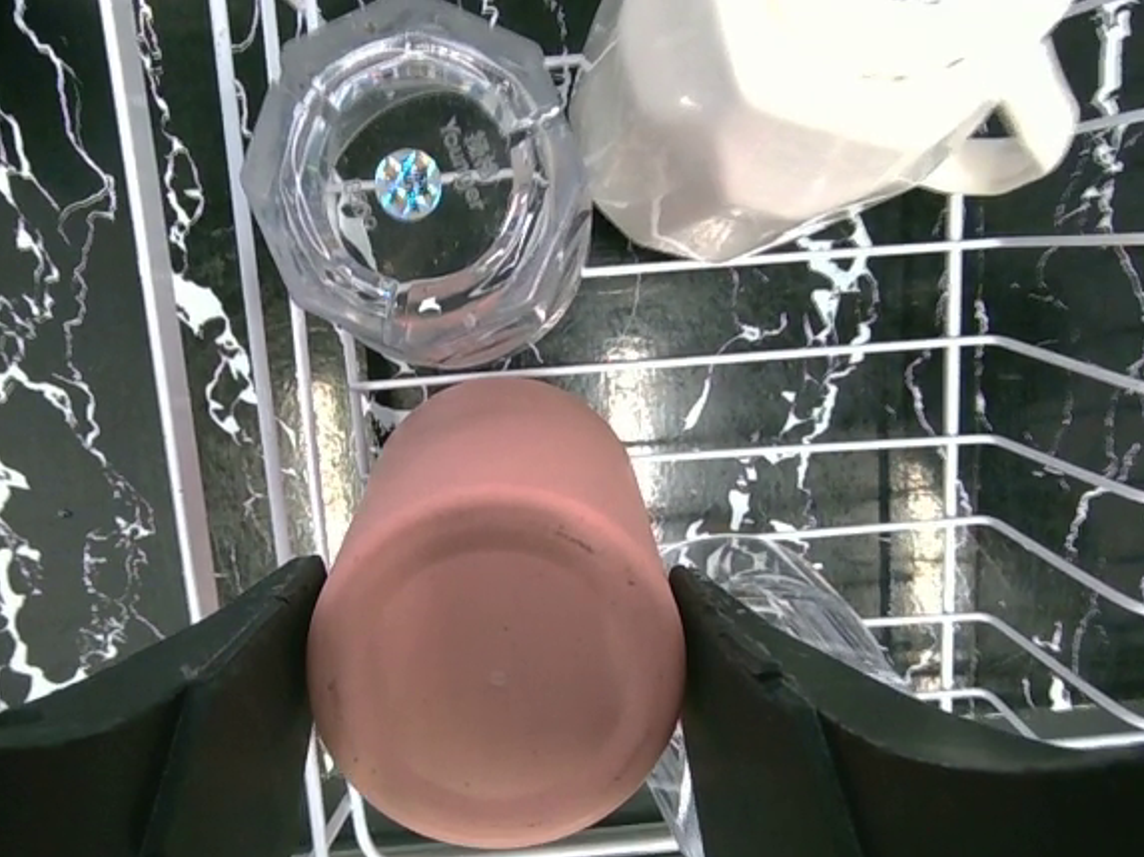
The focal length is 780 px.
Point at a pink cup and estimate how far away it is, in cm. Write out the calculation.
Position in the image: (496, 650)
Edges: (342, 549), (681, 691)
Size in pixels = sqrt((681 - 342)^2 + (691 - 549)^2) = 368 px
Real size ≈ 5.6 cm
Depth = focal length * real size / size in pixels = 780 * 5.6 / 368 = 11.9 cm
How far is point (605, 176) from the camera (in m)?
0.198
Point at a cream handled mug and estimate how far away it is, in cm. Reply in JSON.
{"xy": [739, 120], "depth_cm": 13.3}
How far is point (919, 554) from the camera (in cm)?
27.6
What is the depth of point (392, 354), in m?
0.162
